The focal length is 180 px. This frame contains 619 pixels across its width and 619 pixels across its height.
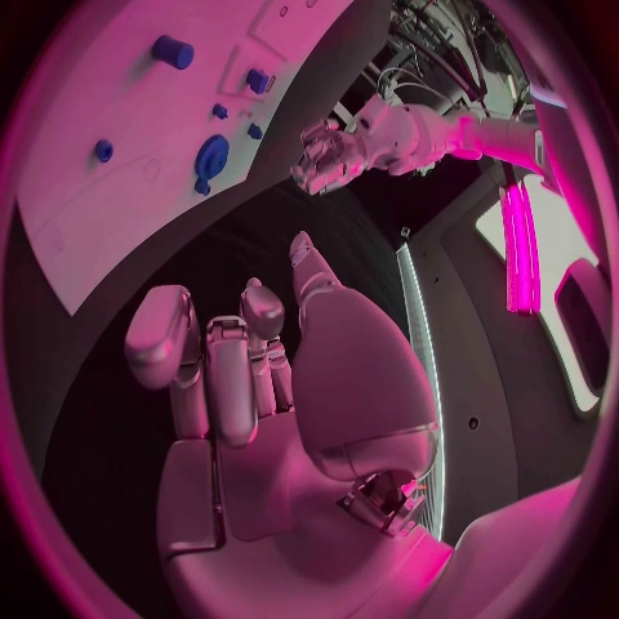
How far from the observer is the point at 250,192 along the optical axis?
1.449 ft

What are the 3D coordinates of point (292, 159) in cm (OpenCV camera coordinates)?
(-4.3, -43.2, 54.0)

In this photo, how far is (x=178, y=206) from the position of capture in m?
0.207

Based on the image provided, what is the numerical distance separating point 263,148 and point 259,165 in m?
0.048

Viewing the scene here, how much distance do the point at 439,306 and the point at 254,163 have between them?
2094 millimetres

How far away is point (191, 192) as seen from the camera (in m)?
0.216

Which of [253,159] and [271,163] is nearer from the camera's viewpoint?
[253,159]

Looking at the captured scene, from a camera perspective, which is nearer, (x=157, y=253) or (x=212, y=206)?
(x=157, y=253)

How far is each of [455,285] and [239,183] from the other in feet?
7.308

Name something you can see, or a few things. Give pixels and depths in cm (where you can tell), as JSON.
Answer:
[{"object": "gear", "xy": [209, 159], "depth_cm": 18.8}, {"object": "board", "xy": [116, 169]}]

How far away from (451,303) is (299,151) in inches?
75.79

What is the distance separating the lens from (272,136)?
0.319 m

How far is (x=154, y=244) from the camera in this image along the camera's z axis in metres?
0.206

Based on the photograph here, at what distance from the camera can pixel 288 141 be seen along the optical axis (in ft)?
1.323

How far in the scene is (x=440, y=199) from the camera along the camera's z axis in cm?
221.2

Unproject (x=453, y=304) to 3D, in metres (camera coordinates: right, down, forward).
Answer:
(1.603, -0.036, 1.469)

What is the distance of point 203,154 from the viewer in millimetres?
176

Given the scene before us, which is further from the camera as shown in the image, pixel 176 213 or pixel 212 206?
pixel 212 206
